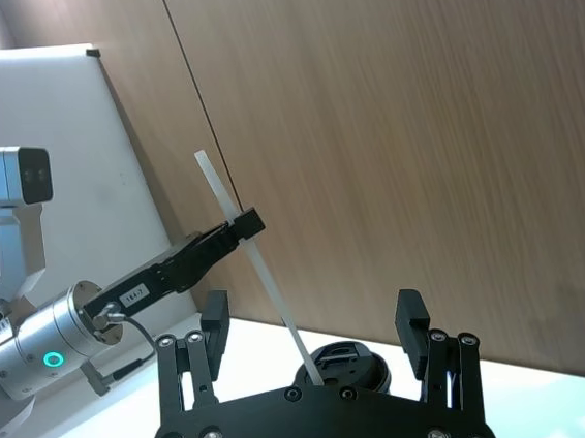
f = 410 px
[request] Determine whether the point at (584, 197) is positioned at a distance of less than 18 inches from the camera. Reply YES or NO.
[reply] YES
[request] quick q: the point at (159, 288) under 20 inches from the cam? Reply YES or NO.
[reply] YES
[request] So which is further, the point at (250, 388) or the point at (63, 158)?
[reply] the point at (63, 158)
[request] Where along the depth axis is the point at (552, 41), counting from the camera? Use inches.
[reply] 12.2 inches
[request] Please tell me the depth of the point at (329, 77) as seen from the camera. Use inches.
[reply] 18.5 inches
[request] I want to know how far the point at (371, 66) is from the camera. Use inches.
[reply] 16.8 inches
